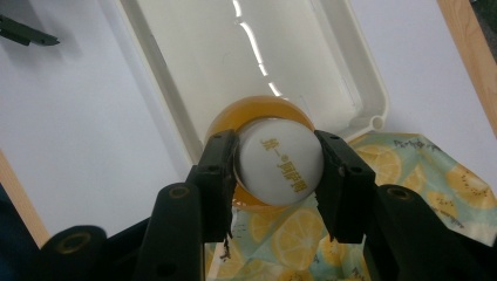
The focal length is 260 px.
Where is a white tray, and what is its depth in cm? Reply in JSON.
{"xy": [232, 49], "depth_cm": 26.2}
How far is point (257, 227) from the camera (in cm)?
19.2
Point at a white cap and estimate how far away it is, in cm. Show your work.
Location: (278, 169)
Edge pixels: (274, 205), (285, 119)
Size in the image = √((285 - 274)² + (205 - 119)²) = 87 px
Physical size ≈ 3.2 cm
Depth = focal length × physical size / size in the image = 260 × 3.2 / 87 = 9.6 cm
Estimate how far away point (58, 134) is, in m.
0.236
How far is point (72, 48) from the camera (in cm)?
23.9
